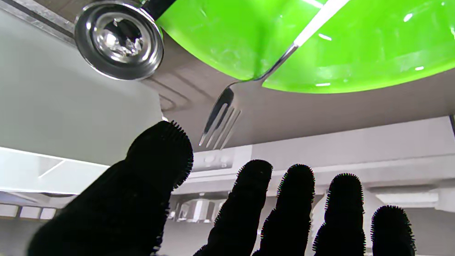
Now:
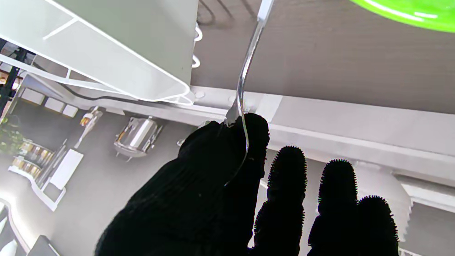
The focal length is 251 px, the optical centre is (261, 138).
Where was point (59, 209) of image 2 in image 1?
out of view
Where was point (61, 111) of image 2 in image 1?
[38, 217]
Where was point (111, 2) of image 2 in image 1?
[93, 137]
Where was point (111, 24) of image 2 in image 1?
[97, 155]
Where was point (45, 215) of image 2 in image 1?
out of view
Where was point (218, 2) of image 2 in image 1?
[175, 92]
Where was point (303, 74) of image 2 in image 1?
[264, 125]
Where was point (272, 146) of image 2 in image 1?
hidden
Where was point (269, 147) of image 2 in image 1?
hidden
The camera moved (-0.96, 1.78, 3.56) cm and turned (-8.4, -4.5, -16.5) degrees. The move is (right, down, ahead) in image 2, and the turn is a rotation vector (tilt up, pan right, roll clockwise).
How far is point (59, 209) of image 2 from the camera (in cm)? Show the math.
Same point in image 1: out of view, so can't triangulate
Depth ≈ 56.9 cm
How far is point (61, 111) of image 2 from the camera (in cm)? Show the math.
Same point in image 1: (38, 217)
Lens distortion: small
Without the rotation = (38, 217) rotated by (8.4, 4.5, 16.5) degrees = (67, 117)
Parallax in x = 67 - 61 = 6 px, too small to triangulate
Depth ≈ 84.7 cm
